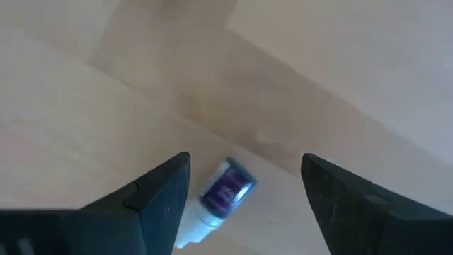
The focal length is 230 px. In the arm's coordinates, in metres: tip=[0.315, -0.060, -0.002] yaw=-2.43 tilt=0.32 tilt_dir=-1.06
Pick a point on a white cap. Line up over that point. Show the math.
White cap: pixel (200, 222)
Spot straight below the gripper: (245, 162)
Gap right in the picture ≈ -0.023 m
Gap up in the picture ≈ -0.025 m
Picture right, in the arm's axes = (cos(yaw), sin(yaw)) = (cos(-2.43), sin(-2.43)) = (-0.757, -0.653)
Picture up, in the arm's axes = (-sin(yaw), cos(yaw)) = (0.653, -0.757)
Move = gap right × picture right + gap up × picture up = -0.023 × (-0.757, -0.653) + (-0.025) × (0.653, -0.757) = (0.001, 0.034) m
Goal = tip + move = (0.315, -0.060) + (0.001, 0.034) = (0.316, -0.026) m
Length of the move = √(0.001² + 0.034²) = 0.034 m
Lined up before moving (within 0.02 m)? 0.034 ≥ 0.02, so no
